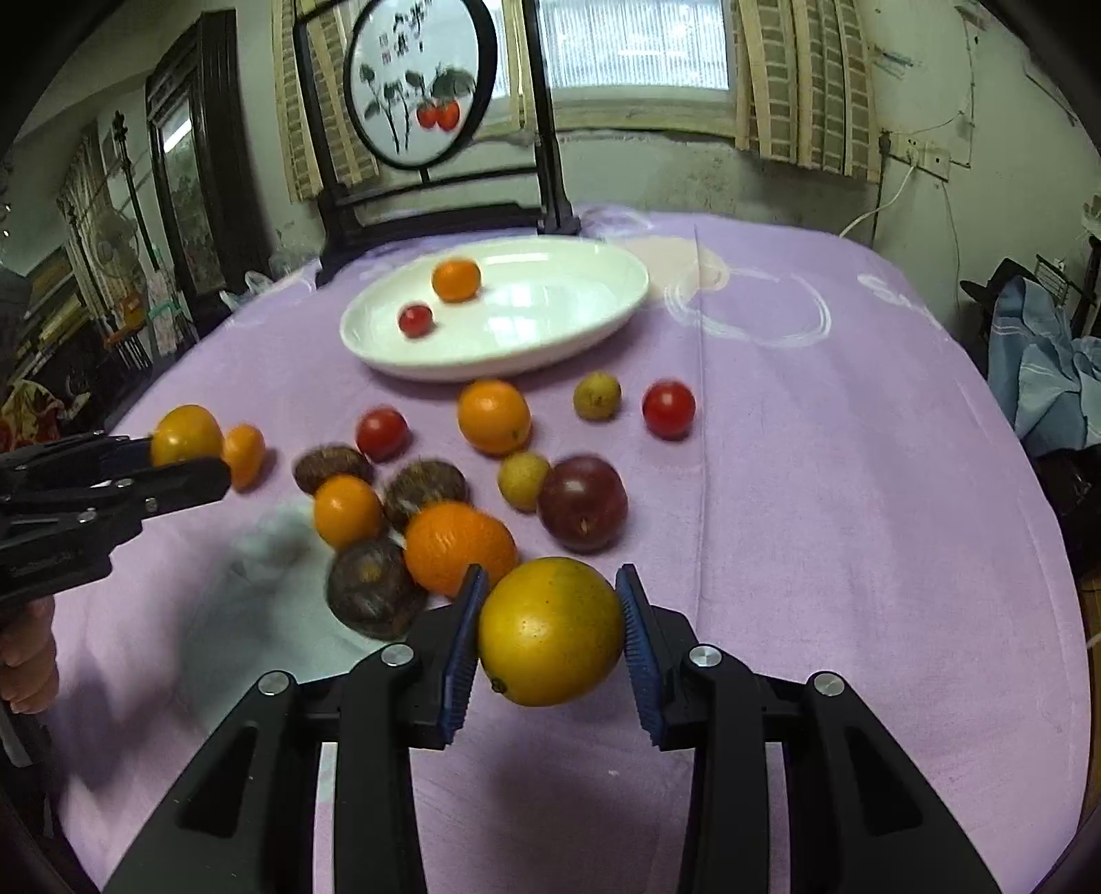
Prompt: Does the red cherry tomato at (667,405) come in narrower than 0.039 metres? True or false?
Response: True.

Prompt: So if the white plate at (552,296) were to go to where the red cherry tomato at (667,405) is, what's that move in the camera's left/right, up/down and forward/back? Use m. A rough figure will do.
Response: Right: 0.06 metres, down: 0.12 metres, back: 0.13 metres.

